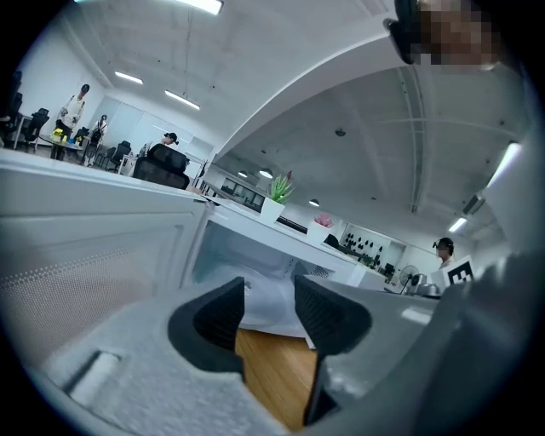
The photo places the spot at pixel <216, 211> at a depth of 20 cm.
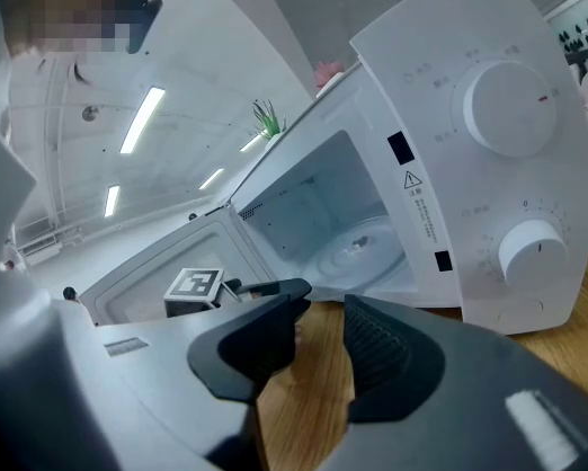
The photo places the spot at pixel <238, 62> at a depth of 178 cm.
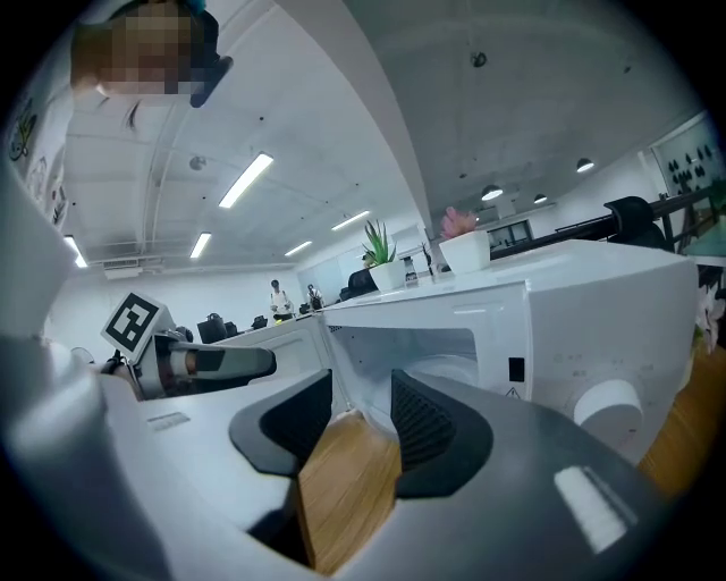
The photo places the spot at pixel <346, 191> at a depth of 336 cm.
